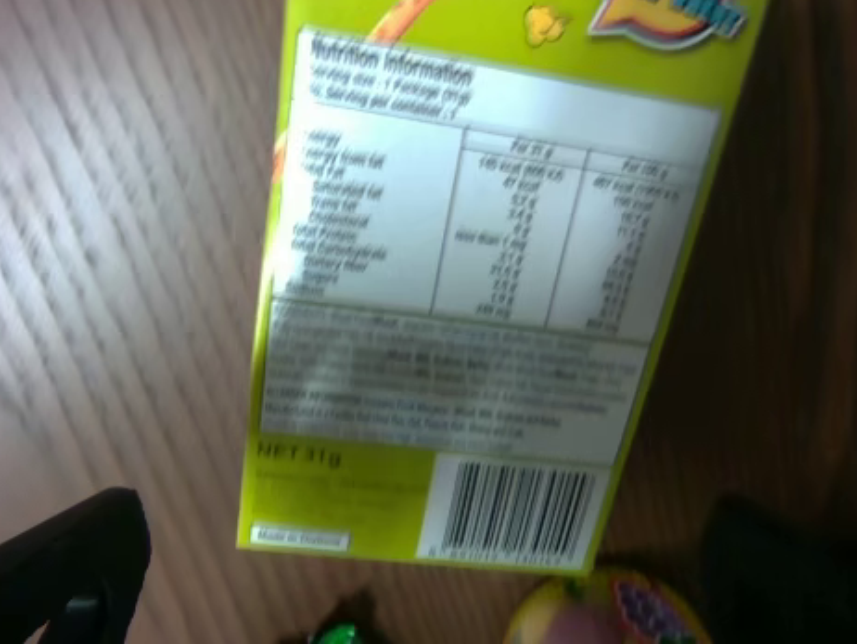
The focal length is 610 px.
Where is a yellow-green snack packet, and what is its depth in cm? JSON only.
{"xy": [507, 108], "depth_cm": 10.1}
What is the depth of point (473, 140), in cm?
10.2
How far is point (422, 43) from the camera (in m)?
0.096
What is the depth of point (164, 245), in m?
0.130
